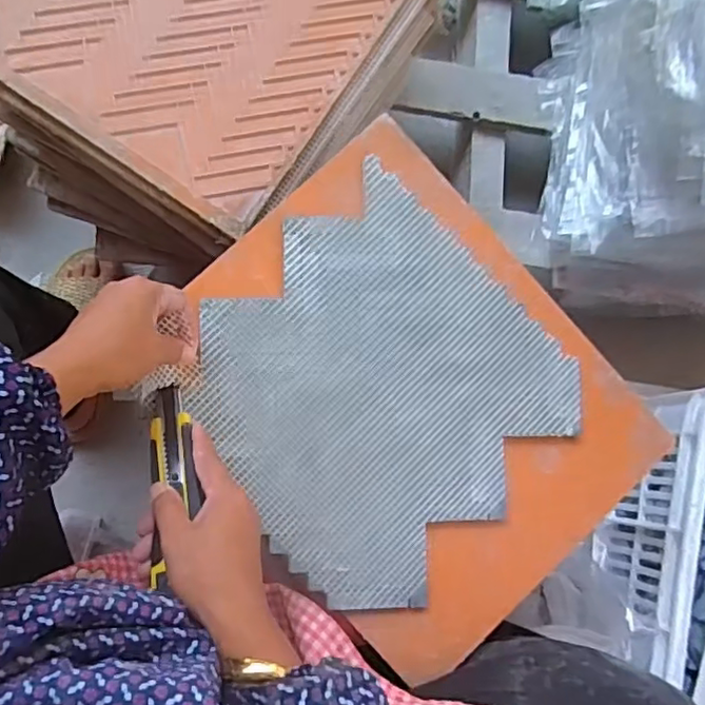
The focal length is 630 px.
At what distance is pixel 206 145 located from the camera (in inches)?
20.22

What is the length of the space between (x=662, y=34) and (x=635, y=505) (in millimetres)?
438

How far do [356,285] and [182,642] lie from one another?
287mm

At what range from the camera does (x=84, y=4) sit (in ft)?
1.641

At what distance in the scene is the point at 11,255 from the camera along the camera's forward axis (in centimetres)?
69.7

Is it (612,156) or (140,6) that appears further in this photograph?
(612,156)

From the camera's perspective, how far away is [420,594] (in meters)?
0.477

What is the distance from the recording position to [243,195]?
518 mm

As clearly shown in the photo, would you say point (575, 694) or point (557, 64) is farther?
point (557, 64)

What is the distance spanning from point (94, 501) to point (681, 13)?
72.7 centimetres

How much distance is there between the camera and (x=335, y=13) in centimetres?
55.6

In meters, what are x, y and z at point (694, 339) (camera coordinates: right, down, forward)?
(0.435, -0.006, 0.951)

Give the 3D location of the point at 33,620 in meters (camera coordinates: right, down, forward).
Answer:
(-0.163, 0.137, 0.286)

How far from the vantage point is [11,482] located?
0.294 m

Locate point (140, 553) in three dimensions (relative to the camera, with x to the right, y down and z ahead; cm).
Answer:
(-14.0, 13.3, 38.6)

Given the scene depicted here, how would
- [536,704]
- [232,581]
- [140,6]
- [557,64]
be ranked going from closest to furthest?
1. [232,581]
2. [536,704]
3. [140,6]
4. [557,64]

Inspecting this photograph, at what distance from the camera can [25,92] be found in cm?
47.5

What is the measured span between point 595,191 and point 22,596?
630 mm

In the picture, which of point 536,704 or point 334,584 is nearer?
point 536,704

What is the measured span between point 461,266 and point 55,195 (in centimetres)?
40.3

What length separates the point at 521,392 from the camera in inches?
20.47

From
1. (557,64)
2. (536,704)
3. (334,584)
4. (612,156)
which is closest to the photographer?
(536,704)

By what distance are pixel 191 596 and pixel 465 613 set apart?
0.235m
